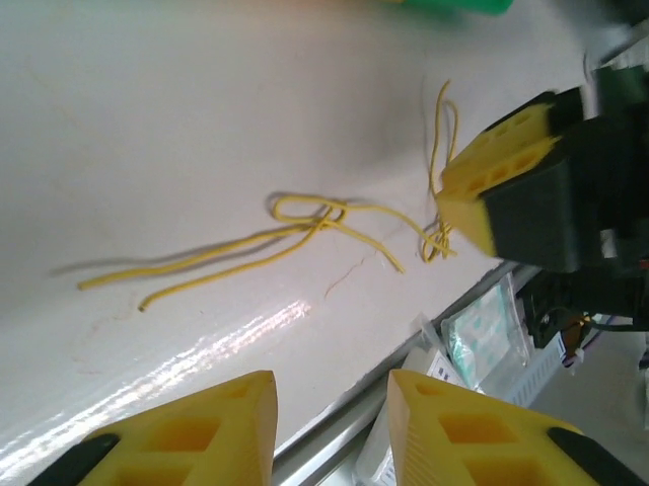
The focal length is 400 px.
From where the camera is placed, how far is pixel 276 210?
213 millimetres

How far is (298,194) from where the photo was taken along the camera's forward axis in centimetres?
22.3

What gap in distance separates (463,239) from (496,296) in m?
0.070

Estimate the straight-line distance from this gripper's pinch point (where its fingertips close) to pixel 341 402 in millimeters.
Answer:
164

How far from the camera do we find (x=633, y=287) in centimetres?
38.4

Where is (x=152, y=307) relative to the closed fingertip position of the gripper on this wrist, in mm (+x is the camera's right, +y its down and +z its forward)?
(-77, -6, 80)

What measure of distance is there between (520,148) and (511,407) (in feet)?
0.500

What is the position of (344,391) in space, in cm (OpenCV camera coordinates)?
(1.2, 9.2, 24.5)

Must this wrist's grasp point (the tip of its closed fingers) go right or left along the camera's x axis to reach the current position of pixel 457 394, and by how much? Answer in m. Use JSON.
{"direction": "right", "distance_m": 0.024}

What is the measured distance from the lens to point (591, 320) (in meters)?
0.487

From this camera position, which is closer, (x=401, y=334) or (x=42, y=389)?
(x=42, y=389)

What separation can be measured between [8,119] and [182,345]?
11.1cm

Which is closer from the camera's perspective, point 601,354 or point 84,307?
point 84,307

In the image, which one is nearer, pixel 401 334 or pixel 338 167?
pixel 338 167

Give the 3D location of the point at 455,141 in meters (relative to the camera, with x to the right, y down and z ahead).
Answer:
(0.102, -0.079, 0.310)

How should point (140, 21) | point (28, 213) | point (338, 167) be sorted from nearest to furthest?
point (28, 213)
point (140, 21)
point (338, 167)

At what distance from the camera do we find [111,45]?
0.163 m

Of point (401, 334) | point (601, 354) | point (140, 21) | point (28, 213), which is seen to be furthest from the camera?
point (601, 354)

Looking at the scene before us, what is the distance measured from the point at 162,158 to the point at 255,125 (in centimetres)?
5.2

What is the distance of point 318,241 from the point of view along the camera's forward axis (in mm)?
232

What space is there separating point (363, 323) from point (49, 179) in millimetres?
183

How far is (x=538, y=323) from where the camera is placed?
1.320 feet

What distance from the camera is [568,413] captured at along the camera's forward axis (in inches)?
18.53

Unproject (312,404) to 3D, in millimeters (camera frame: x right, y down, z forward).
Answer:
(-7, 94, 230)

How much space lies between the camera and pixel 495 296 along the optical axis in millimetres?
354

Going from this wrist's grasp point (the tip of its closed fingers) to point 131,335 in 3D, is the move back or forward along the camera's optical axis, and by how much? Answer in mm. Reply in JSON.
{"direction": "forward", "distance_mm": 75}

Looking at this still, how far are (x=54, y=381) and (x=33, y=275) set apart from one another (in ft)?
0.135
